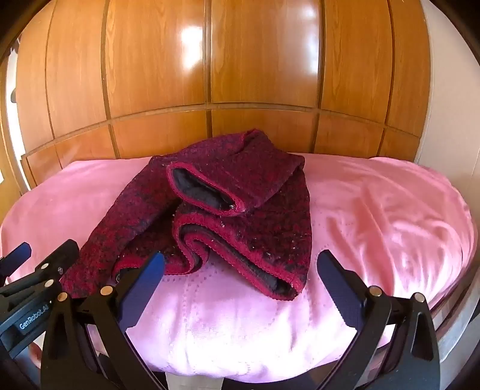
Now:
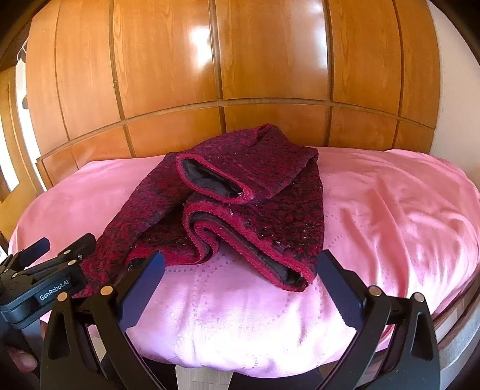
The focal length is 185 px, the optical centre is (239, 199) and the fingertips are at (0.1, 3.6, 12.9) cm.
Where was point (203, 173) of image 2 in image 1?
[192, 182]
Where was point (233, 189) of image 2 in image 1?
[224, 201]
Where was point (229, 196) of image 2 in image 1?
[221, 208]
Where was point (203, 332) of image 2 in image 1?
[196, 342]
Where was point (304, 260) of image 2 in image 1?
[294, 271]
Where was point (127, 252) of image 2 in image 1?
[115, 262]
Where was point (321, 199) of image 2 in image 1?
[308, 209]
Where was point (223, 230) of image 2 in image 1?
[214, 243]
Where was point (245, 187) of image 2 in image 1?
[237, 198]
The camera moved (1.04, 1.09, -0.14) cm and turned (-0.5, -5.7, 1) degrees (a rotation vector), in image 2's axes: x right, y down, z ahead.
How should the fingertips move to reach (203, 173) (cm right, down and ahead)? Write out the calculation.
Match in image 1: (192, 182)
Lens distortion: small
Corrected for the turn = (192, 182) rotated by (0.5, 5.7, -1) degrees = (211, 181)
Shift in x = 211 - 203 = 8 px, too small to triangulate
Estimated depth ≈ 19.3 cm
Right of the camera ≈ -3.9 cm
Down from the camera ≈ -2.8 cm
Offset = (right, down, depth) - fingertips = (-3.9, -2.8, 19.3) - (0.1, 3.6, 12.9) = (-4.0, -6.4, 6.4) cm
Is that point where the fingertips would close? no
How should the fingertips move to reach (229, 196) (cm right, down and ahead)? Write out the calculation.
Match in image 1: (221, 208)
Lens distortion: small
Corrected for the turn = (221, 208) rotated by (0.5, 5.7, -1) degrees = (240, 206)
Shift in x = 240 - 229 = 11 px
Pixels from centre = 240 - 239 = 1 px
Depth = (focal length · move right - pixels from centre · move ahead) / shift = (185 · 1.04 - 1 · (-0.14)) / 11 = (192.4 - (-0.14)) / 11 = 192.54 / 11 = 17.5 cm
Right of the camera = (x - centre x) · depth / focal length = (229 - 239) · 17.5 / 185 = -0.9 cm
Down from the camera = (y - centre y) · depth / focal length = (196 - 199) · 17.5 / 185 = -0.3 cm
Offset = (right, down, depth) - fingertips = (-0.9, -0.3, 17.5) - (0.1, 3.6, 12.9) = (-1.0, -3.9, 4.6) cm
Is that point where the fingertips would close? no
